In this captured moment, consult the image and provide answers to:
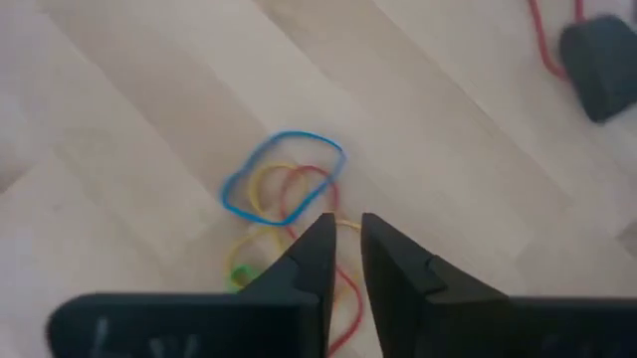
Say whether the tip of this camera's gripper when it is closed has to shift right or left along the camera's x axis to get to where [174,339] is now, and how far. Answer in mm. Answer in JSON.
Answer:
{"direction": "left", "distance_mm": 26}

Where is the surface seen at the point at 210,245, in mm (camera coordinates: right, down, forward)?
(-59, 37, 178)

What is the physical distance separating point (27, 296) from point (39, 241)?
0.105 feet

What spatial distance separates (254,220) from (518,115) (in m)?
0.15

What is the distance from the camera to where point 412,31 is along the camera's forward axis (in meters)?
0.18

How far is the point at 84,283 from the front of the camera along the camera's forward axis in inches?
7.15

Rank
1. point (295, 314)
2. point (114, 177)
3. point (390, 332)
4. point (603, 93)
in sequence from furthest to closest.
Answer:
point (114, 177)
point (603, 93)
point (390, 332)
point (295, 314)

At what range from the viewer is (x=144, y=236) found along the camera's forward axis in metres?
0.18

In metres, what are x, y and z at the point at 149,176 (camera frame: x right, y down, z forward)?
(-0.095, -0.001, 0.183)

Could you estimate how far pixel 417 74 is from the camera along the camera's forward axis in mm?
175

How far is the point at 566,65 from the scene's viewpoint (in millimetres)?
169

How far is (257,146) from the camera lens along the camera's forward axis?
7.05 inches

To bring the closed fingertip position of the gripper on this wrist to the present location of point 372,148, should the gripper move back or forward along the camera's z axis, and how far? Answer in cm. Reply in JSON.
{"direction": "forward", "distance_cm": 6.6}

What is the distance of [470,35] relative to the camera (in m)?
0.17

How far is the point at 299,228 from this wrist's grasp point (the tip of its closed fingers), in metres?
0.07

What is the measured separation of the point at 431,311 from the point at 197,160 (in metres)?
0.15

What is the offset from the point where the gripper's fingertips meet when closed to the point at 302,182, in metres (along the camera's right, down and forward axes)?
(-0.019, -0.016, 0.067)

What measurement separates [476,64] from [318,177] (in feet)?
0.34

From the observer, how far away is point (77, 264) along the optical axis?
0.18 m

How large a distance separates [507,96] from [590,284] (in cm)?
10.6

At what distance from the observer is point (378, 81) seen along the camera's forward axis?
0.18 m

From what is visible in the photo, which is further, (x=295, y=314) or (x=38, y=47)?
(x=38, y=47)

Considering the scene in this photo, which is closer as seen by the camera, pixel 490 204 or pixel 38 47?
pixel 490 204

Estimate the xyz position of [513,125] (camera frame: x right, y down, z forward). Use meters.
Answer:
(0.104, -0.028, 0.170)

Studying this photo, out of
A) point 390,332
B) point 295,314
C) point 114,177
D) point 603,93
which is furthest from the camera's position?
point 114,177

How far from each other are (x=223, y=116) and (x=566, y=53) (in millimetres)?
186
